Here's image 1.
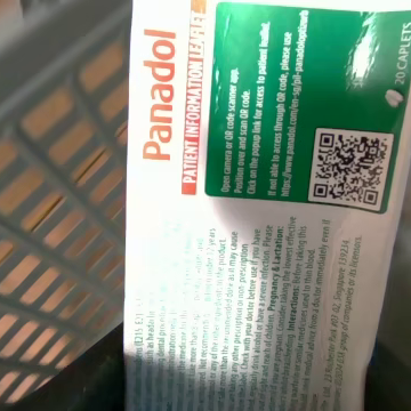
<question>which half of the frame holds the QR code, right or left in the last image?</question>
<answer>Right</answer>
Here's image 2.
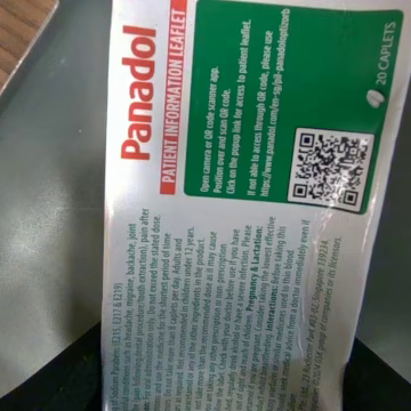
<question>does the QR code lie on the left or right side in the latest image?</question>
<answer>Right</answer>
